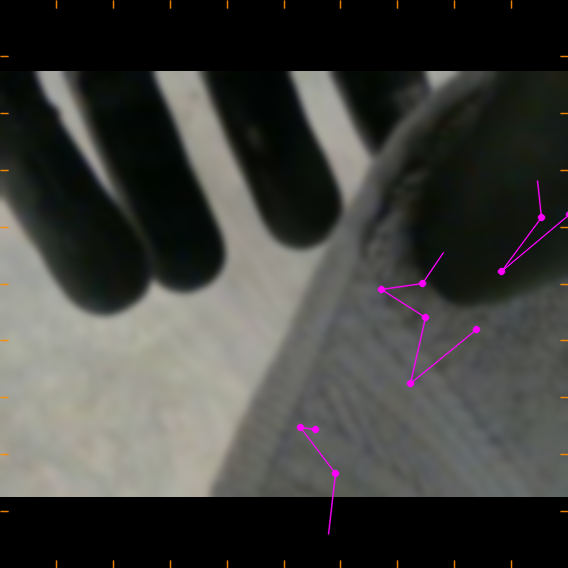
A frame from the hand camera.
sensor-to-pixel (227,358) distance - 70.3 centimetres
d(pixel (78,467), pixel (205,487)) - 11.8 centimetres
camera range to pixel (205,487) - 67.4 centimetres
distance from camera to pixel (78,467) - 64.7 centimetres
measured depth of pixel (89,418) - 65.7 centimetres
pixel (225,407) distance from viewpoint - 69.3 centimetres
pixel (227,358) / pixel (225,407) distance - 4.8 centimetres
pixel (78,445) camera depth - 65.1 centimetres
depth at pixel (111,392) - 66.6 centimetres
